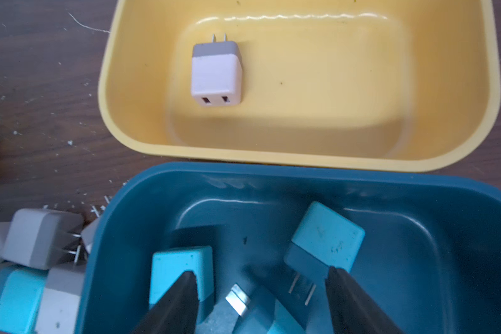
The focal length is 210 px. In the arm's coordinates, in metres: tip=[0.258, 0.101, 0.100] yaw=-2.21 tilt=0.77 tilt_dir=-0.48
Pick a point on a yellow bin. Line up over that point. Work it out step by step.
Yellow bin: pixel (271, 158)
Where the gripper would land: (271, 260)
Offset right in the picture ≈ 0.005 m
Offset up in the picture ≈ 0.060 m
Picture right, in the arm's axes = (cos(yaw), sin(yaw)) = (cos(-2.21), sin(-2.21)) = (-0.597, -0.803)
Picture up, in the arm's axes = (-sin(yaw), cos(yaw)) = (0.803, -0.597)
Move = offset right × picture right + offset up × picture up = 0.005 × (-0.597, -0.803) + 0.060 × (0.803, -0.597) = (0.045, -0.040) m
Target = tip + move = (0.258, 0.101) + (0.045, -0.040) = (0.303, 0.061) m
Length of the move = √(0.045² + (-0.040)²) = 0.060 m
Already lined up (within 0.02 m)? 0.060 ≥ 0.02, so no
